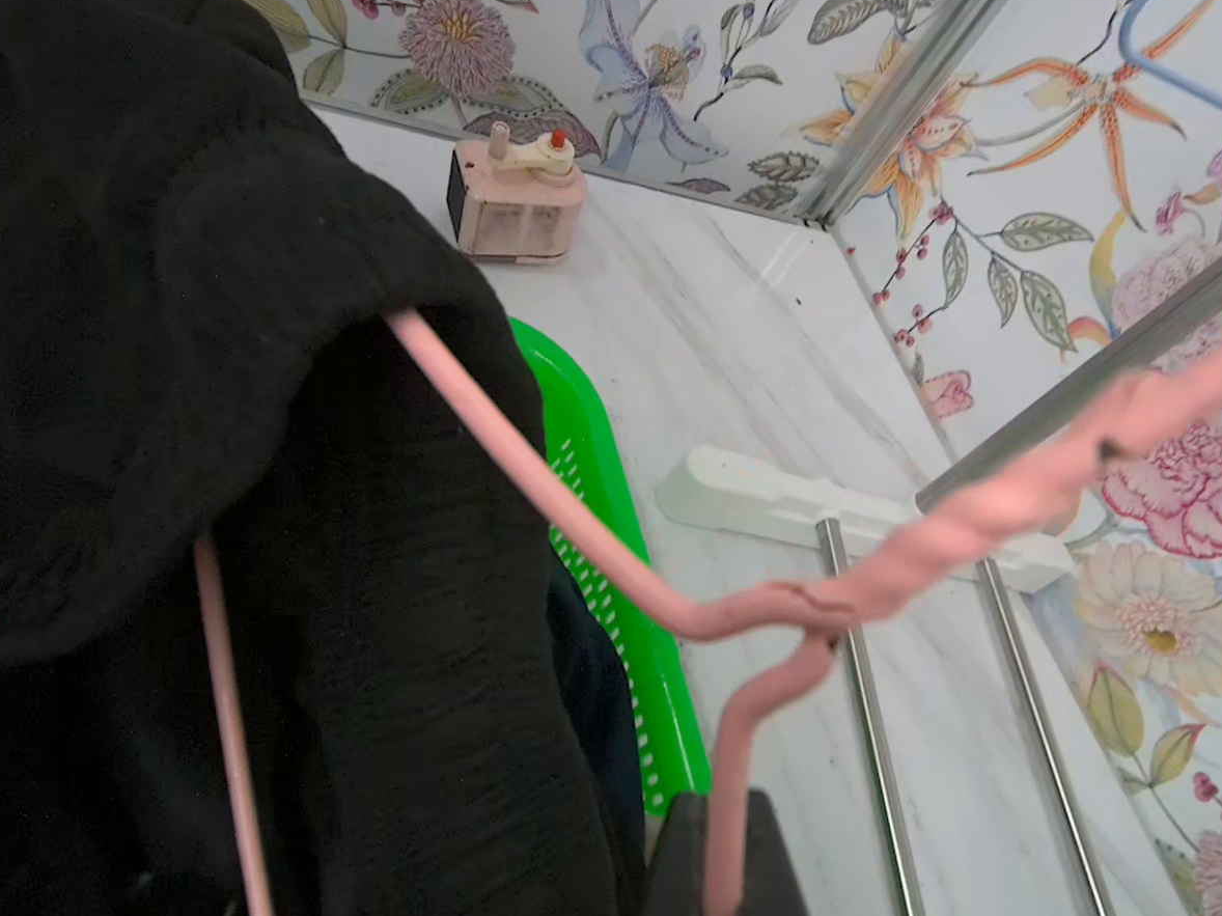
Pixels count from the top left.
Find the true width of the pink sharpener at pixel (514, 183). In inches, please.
3.5 inches or so.
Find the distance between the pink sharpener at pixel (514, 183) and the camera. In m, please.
The pink sharpener at pixel (514, 183) sits about 0.465 metres away.
